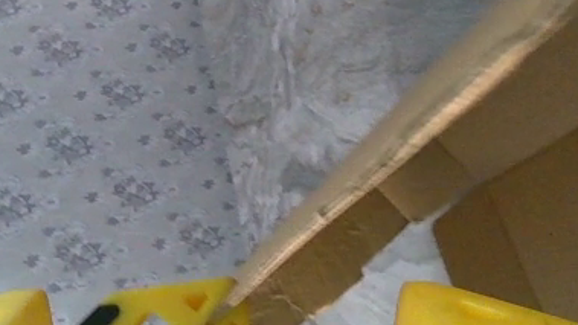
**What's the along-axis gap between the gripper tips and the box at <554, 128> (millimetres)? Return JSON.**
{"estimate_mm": 149}

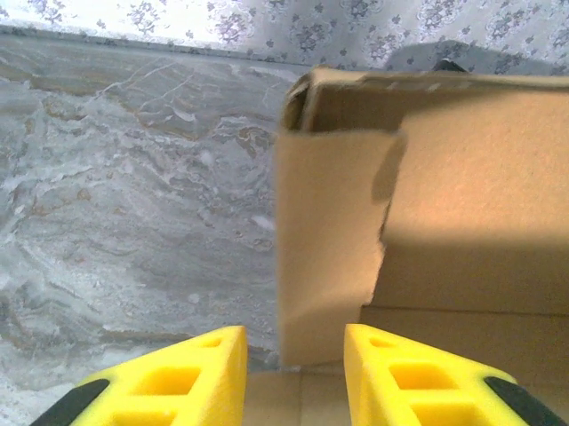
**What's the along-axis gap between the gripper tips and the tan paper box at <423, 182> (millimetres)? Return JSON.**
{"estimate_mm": 66}

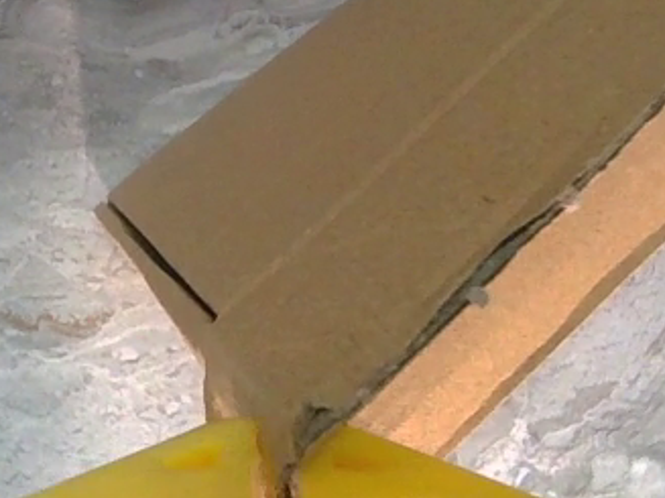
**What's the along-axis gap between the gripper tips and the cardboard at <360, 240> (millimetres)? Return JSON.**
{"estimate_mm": 22}

